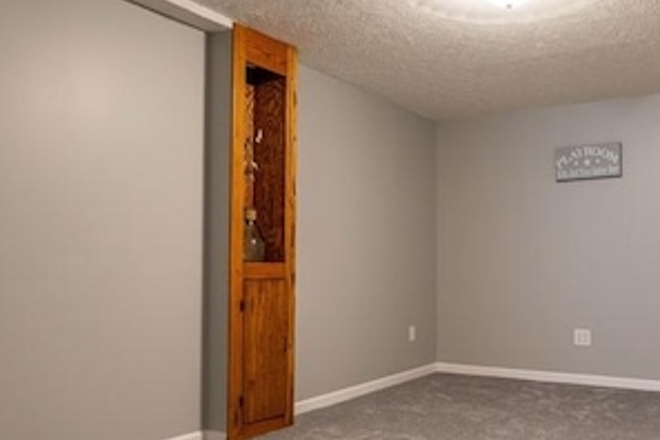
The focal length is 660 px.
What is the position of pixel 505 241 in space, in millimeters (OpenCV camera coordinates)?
(1451, 176, 5238)

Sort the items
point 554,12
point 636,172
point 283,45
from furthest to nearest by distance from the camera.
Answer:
point 636,172
point 283,45
point 554,12

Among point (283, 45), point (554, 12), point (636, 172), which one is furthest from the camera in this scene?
point (636, 172)

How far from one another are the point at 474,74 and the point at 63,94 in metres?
2.49

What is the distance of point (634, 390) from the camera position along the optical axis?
444 centimetres

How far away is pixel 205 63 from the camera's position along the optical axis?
3667 millimetres

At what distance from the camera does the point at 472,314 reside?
17.6 ft

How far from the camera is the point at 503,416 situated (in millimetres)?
3818

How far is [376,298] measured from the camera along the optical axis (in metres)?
4.82

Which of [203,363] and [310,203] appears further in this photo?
[310,203]

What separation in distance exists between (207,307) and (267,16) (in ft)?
5.05

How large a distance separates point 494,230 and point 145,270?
301 cm

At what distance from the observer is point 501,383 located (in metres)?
4.89

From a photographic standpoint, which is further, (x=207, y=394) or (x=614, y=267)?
(x=614, y=267)

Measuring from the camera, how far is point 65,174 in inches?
117

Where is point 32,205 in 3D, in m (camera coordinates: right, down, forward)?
(-1.17, -0.05, 2.84)

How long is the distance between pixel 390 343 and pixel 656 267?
6.68 feet

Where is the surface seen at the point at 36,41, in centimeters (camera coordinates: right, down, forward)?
(-117, -73, 291)

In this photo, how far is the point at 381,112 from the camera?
4.97m

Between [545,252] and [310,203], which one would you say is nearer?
[310,203]

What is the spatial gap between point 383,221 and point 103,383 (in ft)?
8.04

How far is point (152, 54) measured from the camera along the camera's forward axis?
3378 mm

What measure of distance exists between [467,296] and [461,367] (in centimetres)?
60
